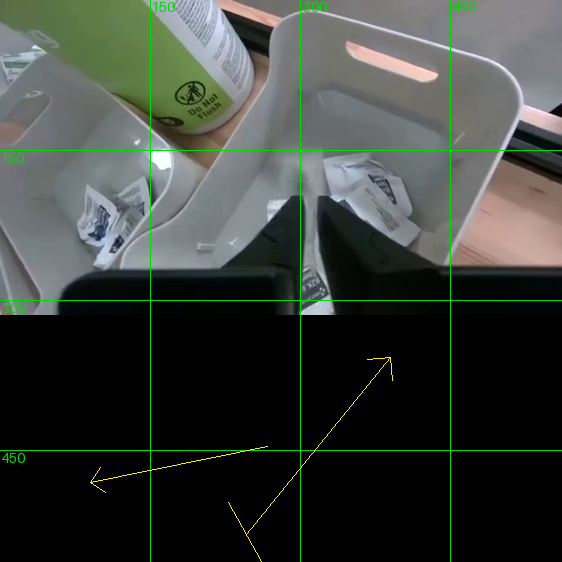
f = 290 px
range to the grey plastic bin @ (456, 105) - 165 millimetres
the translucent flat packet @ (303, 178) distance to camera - 204 millimetres
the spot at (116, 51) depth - 159 millimetres
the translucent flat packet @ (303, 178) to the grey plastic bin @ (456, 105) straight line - 107 millimetres
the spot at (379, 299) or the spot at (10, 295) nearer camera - The spot at (379, 299)
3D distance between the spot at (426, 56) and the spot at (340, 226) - 121 millimetres
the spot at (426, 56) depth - 151 millimetres
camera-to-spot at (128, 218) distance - 237 millimetres
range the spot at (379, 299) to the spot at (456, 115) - 156 millimetres
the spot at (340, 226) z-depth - 77 millimetres
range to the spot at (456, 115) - 171 millimetres
